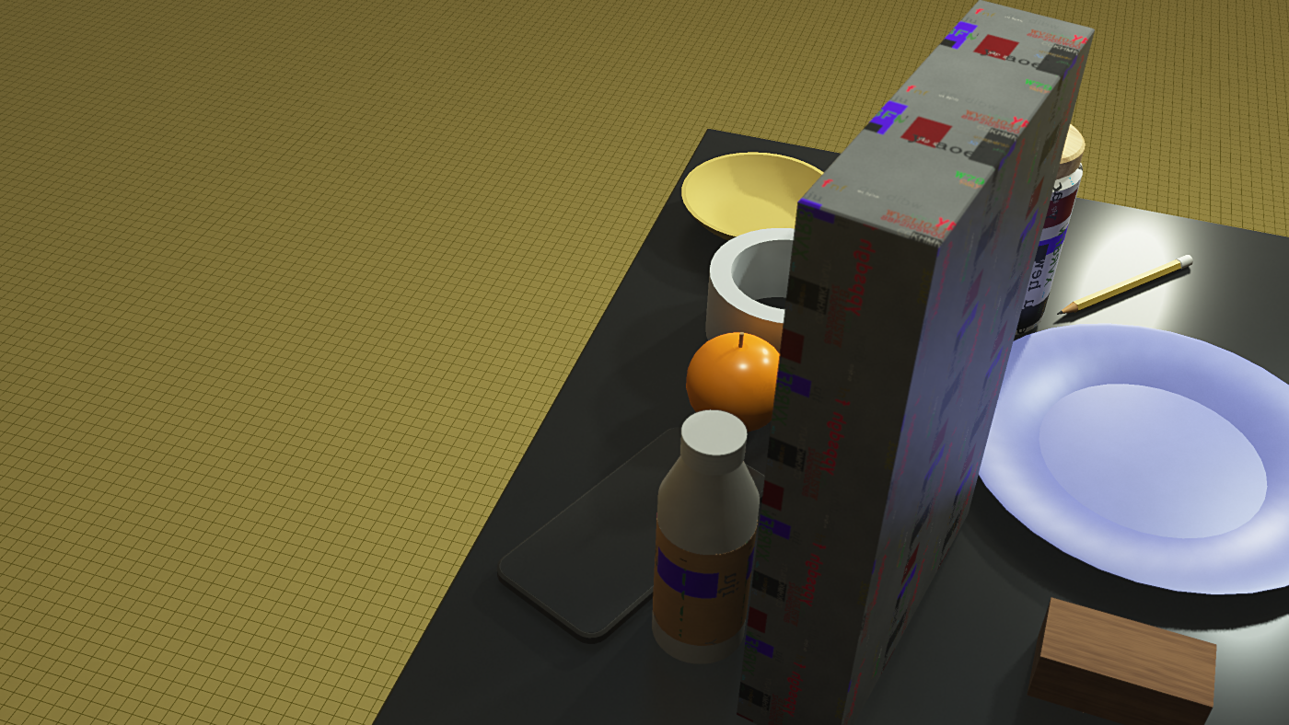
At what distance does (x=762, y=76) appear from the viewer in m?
2.770

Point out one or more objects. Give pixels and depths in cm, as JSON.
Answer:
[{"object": "pencil", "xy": [1128, 284], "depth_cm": 94.2}, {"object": "plate", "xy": [1146, 456], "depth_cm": 81.5}]

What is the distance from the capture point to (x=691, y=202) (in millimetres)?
987

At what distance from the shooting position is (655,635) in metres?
0.705

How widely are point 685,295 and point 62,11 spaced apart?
2454mm

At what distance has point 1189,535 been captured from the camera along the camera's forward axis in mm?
766

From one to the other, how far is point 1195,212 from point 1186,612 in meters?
1.880

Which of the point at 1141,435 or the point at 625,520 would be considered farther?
the point at 1141,435

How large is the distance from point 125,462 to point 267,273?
0.453 m

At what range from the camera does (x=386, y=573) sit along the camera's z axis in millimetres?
1741

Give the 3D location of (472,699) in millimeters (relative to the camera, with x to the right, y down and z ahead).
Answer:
(-85, 167, 674)

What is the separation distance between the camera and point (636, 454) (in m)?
0.799

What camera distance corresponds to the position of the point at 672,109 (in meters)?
2.661

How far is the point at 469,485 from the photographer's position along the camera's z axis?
6.118 feet

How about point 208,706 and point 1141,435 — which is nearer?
point 1141,435

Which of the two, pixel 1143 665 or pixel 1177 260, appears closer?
pixel 1143 665

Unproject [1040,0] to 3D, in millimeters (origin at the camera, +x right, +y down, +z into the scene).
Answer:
(897, -820, 3078)

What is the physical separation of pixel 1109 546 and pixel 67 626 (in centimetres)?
134.5
